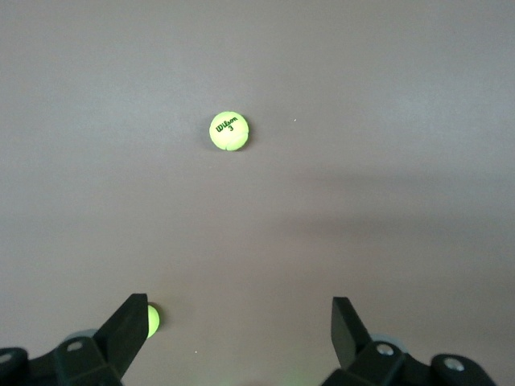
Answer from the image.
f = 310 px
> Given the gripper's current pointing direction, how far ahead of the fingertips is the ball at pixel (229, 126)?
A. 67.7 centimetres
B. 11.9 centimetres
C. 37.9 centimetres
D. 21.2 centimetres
C
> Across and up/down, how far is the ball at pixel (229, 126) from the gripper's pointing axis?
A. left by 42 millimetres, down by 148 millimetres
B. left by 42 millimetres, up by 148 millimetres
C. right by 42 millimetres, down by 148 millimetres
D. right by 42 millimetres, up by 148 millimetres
B
